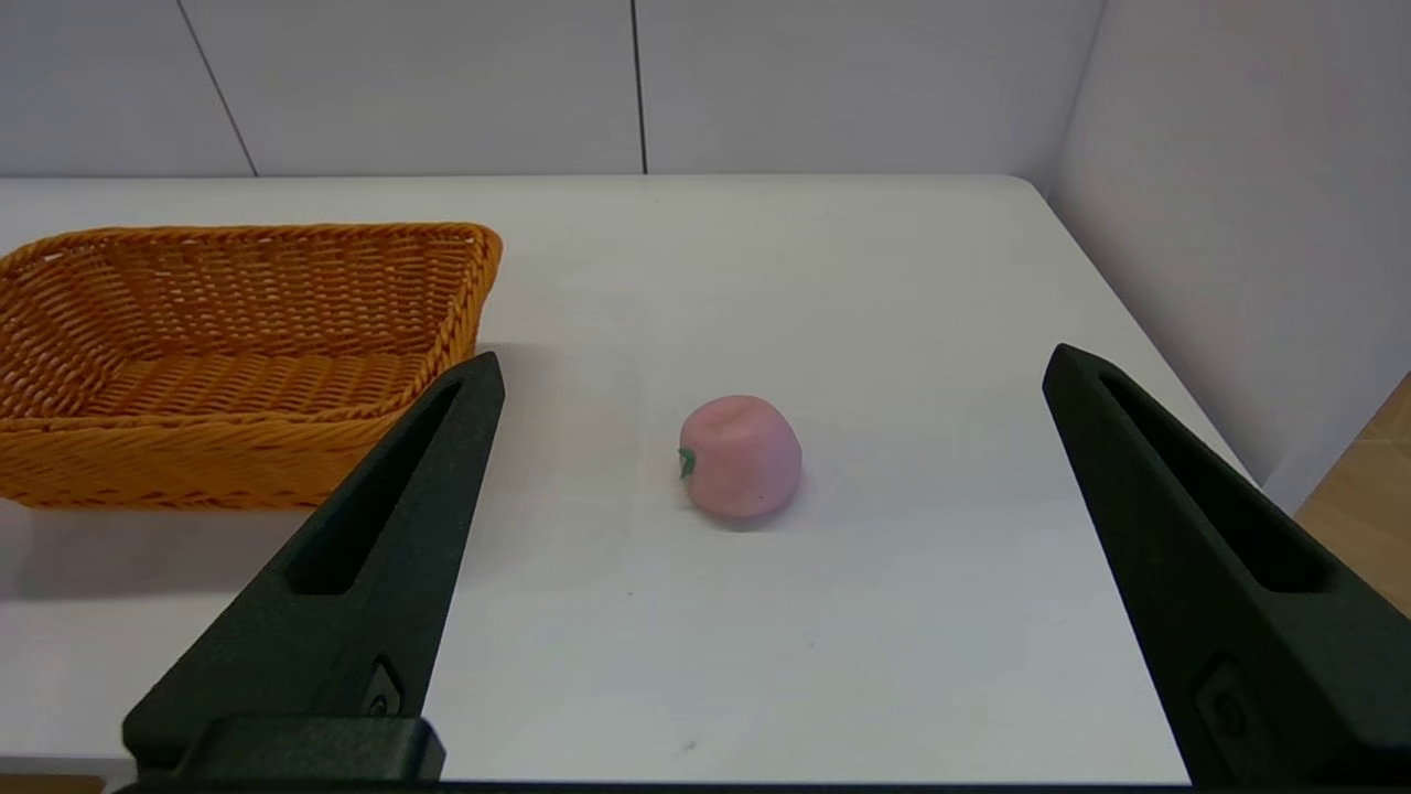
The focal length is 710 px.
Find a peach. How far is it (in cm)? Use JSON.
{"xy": [739, 455], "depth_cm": 32.5}
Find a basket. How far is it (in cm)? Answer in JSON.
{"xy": [219, 236], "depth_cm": 42.3}
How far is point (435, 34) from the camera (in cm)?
60.5
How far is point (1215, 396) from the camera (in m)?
0.44
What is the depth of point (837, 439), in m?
0.40
